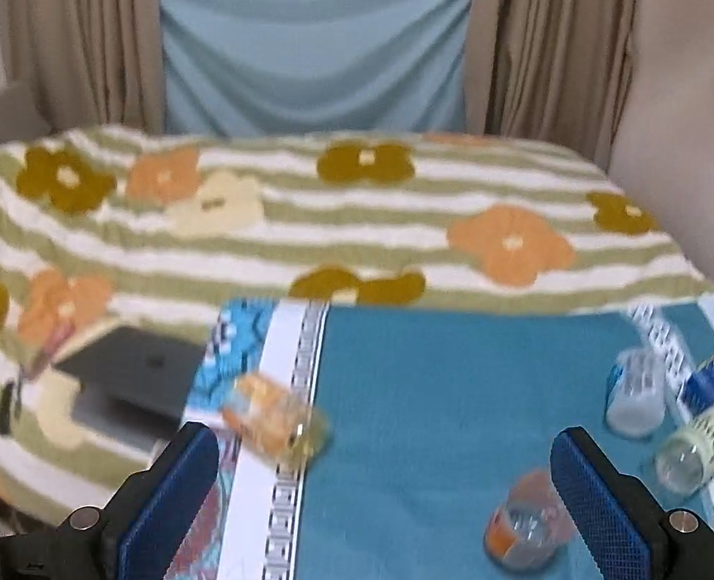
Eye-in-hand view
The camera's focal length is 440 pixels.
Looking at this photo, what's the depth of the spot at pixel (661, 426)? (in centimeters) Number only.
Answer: 36.4
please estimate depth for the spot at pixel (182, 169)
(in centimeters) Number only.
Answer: 114.2
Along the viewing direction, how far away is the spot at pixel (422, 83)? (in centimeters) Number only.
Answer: 146.1
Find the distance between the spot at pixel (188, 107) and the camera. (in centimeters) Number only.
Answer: 145.6
